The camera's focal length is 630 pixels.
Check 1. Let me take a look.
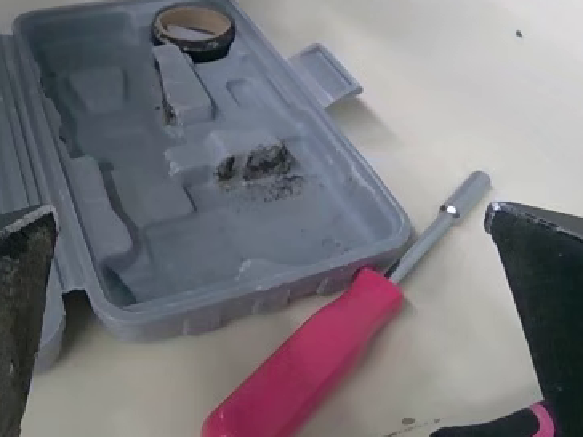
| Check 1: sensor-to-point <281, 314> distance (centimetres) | 22.4 |
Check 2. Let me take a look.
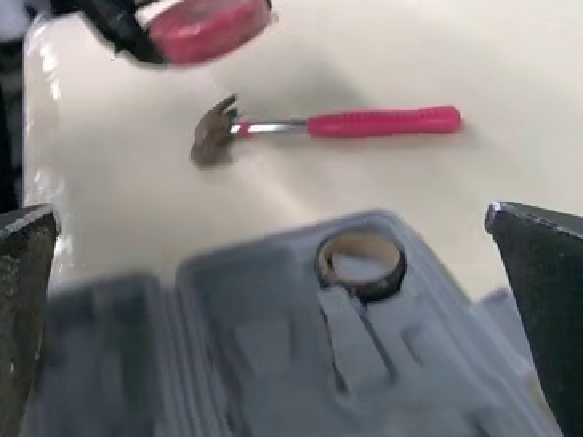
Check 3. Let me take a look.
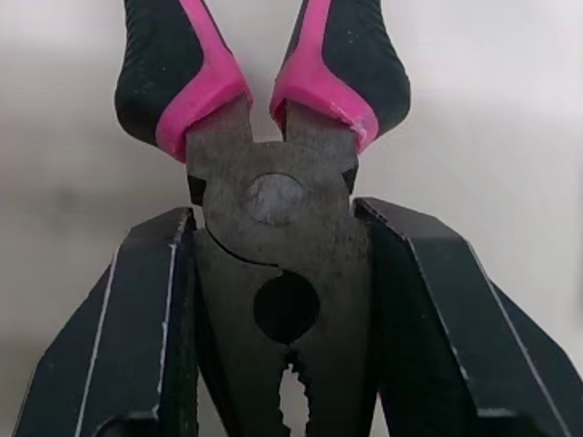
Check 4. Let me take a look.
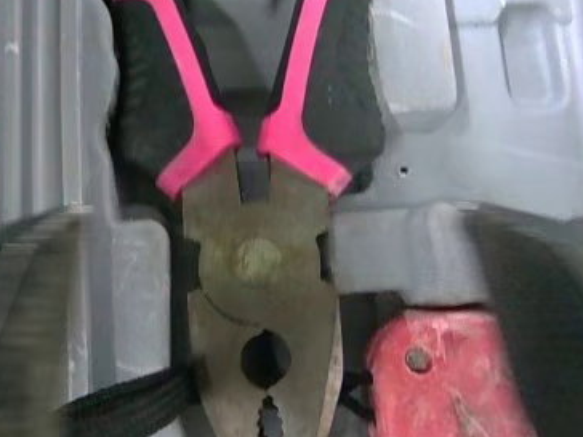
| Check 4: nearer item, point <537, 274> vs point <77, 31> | point <537, 274> |
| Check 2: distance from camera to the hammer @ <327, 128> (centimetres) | 42.0 |
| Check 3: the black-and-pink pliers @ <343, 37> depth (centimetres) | 10.4 |
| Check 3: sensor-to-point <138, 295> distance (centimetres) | 6.8 |
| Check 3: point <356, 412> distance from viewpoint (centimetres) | 7.9 |
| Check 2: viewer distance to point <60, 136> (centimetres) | 47.7 |
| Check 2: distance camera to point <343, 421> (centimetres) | 25.6 |
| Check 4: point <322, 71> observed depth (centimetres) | 11.3 |
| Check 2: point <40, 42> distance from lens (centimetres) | 69.5 |
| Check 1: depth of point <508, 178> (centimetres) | 30.0 |
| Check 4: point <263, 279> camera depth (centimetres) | 11.1 |
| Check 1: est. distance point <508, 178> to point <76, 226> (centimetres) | 19.5 |
